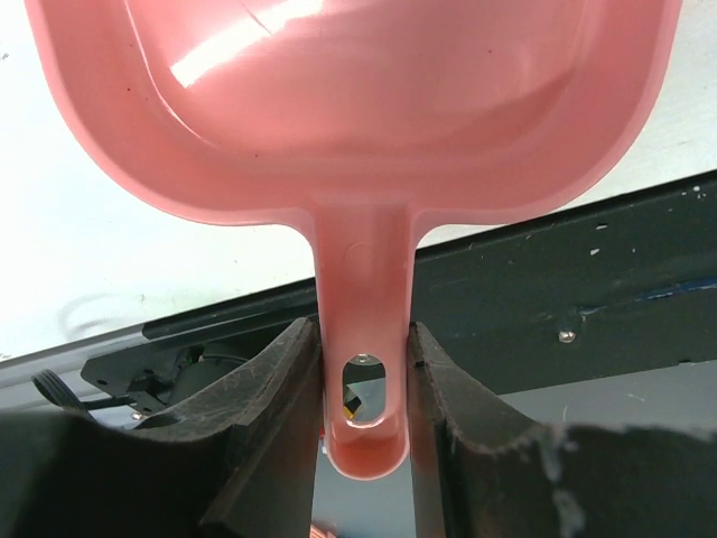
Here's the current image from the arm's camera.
Query: Between the spot at (109, 390) and the spot at (191, 28), what's closest to the camera?
Result: the spot at (191, 28)
Query: Between the pink dustpan near (355, 101) and the spot at (150, 376), what's closest to the camera?
Result: the pink dustpan near (355, 101)
Query: Between the spot at (679, 337) and the spot at (603, 95), what's closest to the camera?
Result: the spot at (603, 95)
